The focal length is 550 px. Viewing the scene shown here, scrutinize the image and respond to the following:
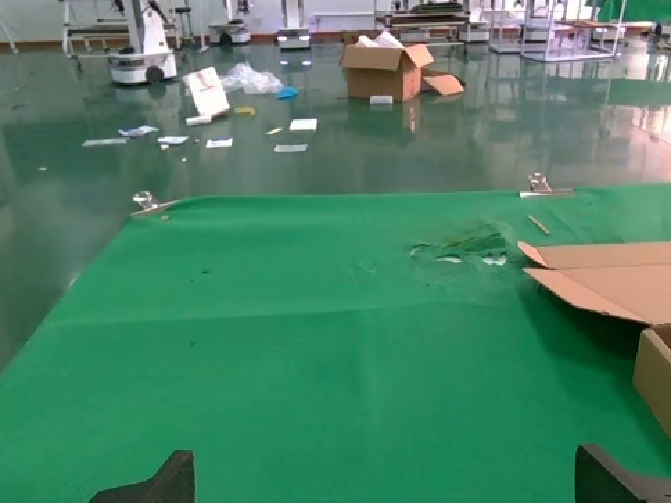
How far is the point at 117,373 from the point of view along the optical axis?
0.479 metres

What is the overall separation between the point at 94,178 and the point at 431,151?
5.773 ft

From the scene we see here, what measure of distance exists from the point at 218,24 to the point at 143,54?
1333mm

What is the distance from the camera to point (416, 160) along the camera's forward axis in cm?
290.5

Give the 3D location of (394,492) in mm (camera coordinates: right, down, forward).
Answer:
(39, 157, 356)

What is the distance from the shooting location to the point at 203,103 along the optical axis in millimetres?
3595

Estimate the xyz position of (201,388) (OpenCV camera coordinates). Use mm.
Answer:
(-109, 112, 455)

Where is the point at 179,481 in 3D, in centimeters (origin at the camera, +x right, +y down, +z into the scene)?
(-4.3, 6.3, 15.3)

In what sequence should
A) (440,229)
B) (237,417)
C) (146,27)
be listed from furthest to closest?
1. (146,27)
2. (440,229)
3. (237,417)

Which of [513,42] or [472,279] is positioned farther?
[513,42]

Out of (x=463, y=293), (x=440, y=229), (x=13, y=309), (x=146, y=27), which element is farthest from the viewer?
(x=146, y=27)

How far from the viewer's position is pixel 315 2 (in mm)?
5389

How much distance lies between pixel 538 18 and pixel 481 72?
92.9 cm

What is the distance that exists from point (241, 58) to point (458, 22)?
2.019m

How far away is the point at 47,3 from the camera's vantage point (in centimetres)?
530.2

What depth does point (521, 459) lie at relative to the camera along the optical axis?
37.0cm

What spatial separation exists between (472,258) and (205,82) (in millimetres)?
3471

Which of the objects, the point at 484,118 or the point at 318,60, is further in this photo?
the point at 318,60

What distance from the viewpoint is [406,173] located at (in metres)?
2.756

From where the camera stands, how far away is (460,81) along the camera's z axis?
4179 millimetres

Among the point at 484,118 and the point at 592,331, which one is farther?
the point at 484,118

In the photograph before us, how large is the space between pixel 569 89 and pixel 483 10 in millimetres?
1511

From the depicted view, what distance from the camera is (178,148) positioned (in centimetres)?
317.4
